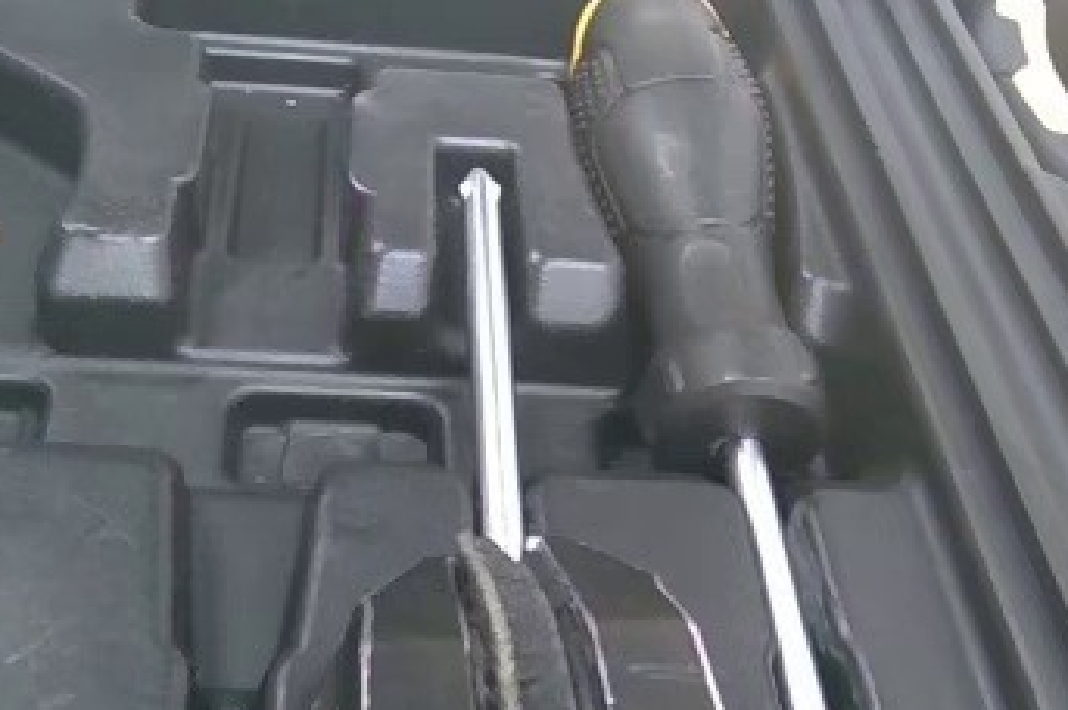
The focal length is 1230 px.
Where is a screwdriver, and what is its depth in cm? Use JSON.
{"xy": [671, 119], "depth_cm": 15.7}
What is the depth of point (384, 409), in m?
0.144
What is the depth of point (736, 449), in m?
0.131
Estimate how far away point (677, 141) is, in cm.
15.5
